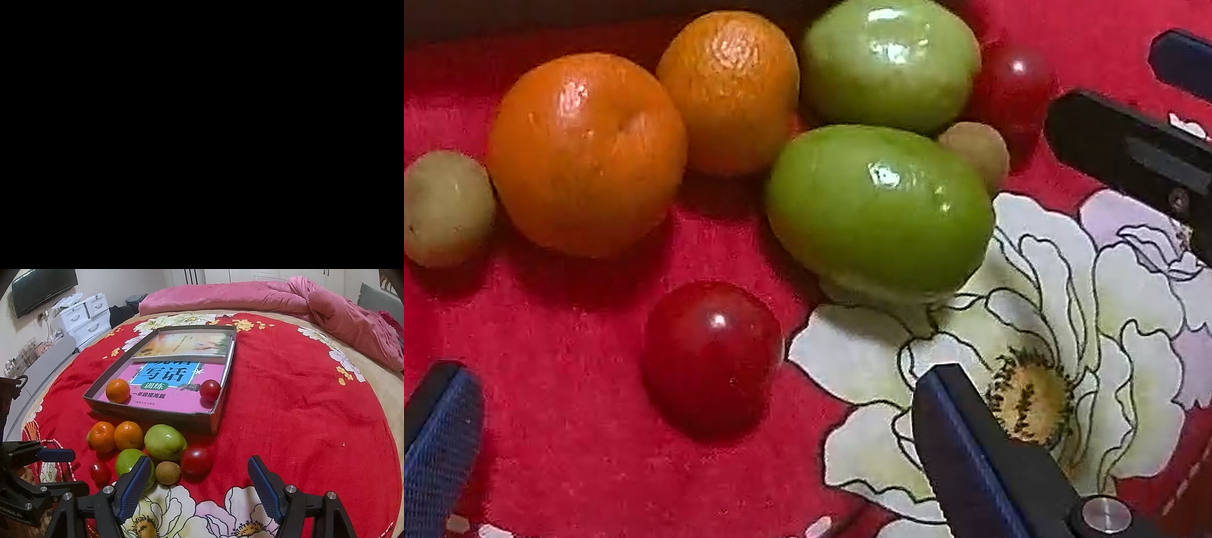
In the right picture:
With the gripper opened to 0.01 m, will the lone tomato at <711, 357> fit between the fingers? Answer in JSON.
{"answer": false}
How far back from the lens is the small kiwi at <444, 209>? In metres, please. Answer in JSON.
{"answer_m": 0.132}
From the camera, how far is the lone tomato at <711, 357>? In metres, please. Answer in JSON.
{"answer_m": 0.134}
